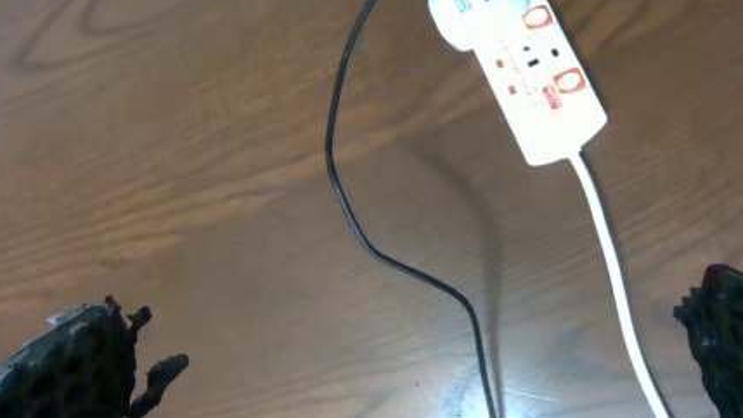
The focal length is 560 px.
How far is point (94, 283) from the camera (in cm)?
53.8
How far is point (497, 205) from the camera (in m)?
0.439
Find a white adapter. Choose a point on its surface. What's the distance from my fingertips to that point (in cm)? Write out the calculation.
Where the fingertips would meet: pixel (390, 334), depth ≈ 9.5 cm
White adapter: pixel (494, 16), depth ≈ 40.0 cm
Ahead = object depth − fingertip depth = 40.0 − 9.5 = 30.5 cm
Right of the fingertips ≈ 7.3 cm
Down from the fingertips ≈ -11.3 cm
Total distance = √(ahead² + right² + down²) = √(30.5² + 7.3² + (-11.3)²) = 33.3 cm
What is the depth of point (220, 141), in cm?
51.6
